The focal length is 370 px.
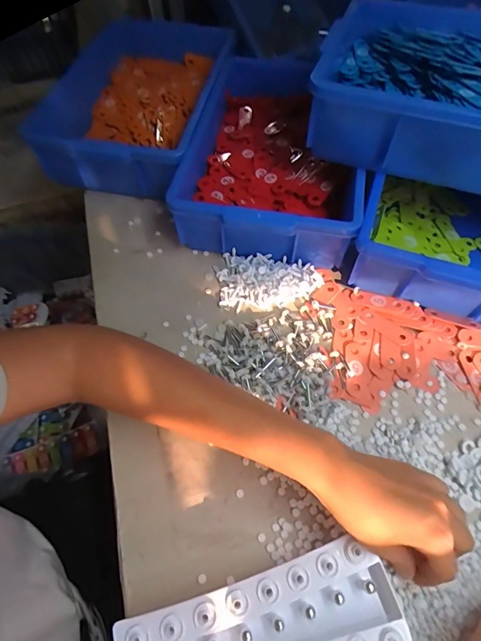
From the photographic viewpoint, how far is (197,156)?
50.7cm

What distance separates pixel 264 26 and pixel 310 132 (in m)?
0.481

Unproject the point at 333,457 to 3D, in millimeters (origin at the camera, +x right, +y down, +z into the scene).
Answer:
(76, 112, 301)

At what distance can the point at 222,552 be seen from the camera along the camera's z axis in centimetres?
35.0

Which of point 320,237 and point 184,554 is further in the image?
point 320,237

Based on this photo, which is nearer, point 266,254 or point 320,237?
point 320,237

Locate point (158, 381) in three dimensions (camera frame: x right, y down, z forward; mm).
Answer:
(-69, 52, 312)

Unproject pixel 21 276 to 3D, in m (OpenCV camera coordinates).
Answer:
(-0.595, -0.119, 1.001)

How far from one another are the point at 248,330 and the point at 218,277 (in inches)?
3.71

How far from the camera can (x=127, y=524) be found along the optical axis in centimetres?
36.2

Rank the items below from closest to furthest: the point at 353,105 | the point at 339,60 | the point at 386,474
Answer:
the point at 386,474
the point at 353,105
the point at 339,60

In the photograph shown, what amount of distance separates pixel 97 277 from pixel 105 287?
0.064 feet

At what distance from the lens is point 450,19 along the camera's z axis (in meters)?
0.510

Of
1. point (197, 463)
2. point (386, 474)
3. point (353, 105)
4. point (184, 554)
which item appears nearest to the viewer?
point (386, 474)

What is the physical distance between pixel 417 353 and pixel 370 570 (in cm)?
24.0

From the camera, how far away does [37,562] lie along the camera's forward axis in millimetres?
356

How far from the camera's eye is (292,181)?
552mm

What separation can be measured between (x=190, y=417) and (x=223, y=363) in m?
0.140

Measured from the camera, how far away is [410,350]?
449 millimetres

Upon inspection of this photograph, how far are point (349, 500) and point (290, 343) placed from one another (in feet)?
0.635

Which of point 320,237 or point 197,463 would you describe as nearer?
point 197,463

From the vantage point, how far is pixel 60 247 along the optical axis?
2.956 feet

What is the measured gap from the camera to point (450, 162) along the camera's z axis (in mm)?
438
